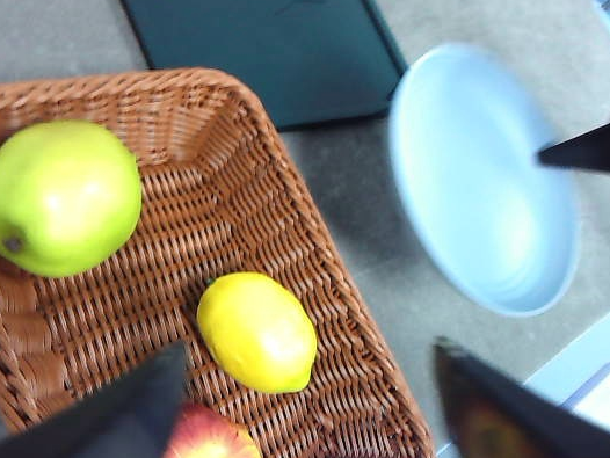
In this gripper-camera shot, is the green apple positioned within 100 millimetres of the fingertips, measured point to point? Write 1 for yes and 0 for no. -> 0
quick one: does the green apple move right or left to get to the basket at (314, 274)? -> right
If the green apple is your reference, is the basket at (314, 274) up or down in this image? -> down
